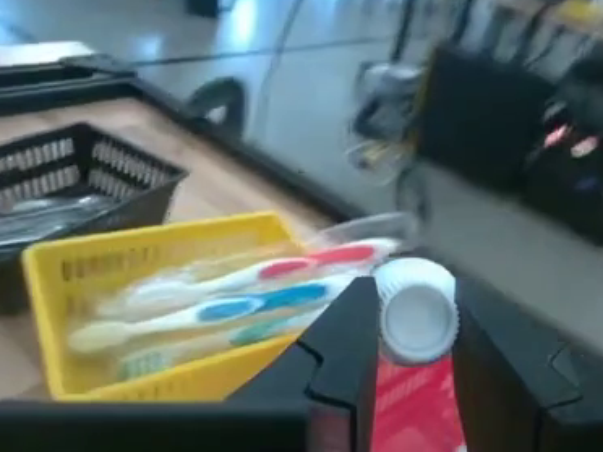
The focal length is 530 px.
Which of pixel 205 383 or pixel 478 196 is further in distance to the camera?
pixel 478 196

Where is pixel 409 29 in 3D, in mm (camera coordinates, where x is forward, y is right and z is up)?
(3453, 733, 1328)

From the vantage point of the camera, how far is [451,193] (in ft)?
7.810

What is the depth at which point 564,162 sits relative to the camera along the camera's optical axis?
2223mm

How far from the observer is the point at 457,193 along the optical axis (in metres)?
2.390

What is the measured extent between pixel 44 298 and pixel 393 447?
0.199 meters

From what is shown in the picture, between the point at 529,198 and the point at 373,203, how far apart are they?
0.783m

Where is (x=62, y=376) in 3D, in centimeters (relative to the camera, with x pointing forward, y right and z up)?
(25.4, -10.6, -6.7)

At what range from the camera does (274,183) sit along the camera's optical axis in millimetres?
511

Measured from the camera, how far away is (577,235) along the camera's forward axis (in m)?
2.248

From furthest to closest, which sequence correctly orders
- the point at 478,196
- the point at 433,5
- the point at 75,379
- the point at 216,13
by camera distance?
the point at 216,13
the point at 433,5
the point at 478,196
the point at 75,379

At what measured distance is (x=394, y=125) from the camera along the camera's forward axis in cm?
279.7

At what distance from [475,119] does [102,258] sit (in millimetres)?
2197

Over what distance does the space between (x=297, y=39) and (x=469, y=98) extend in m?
2.106

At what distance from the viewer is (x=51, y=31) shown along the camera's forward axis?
124.12 inches

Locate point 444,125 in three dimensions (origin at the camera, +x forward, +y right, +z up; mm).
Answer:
(2335, 660, 461)

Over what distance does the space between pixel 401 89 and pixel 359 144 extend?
25.86 inches

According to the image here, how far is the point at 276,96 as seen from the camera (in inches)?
117.67

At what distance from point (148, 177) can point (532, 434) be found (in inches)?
15.41

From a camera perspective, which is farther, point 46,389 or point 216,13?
point 216,13

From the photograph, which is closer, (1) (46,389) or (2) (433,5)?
(1) (46,389)

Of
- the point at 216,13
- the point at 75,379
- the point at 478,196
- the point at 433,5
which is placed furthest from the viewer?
the point at 216,13

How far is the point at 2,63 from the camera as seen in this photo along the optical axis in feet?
2.007
